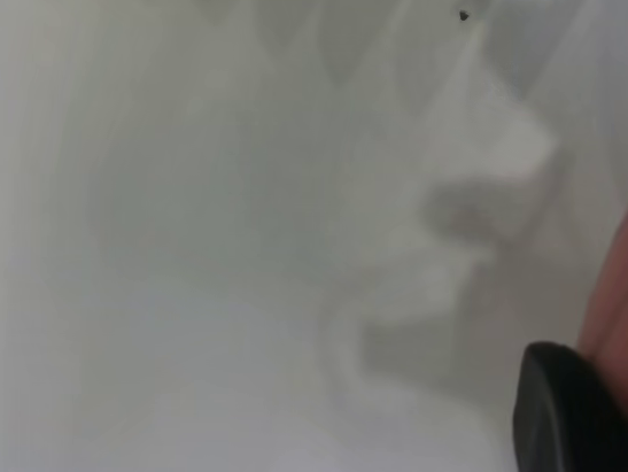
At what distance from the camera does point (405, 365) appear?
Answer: 35.0 cm
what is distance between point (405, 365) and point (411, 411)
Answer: 2.3 cm
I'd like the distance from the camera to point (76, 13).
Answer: 37.8 cm
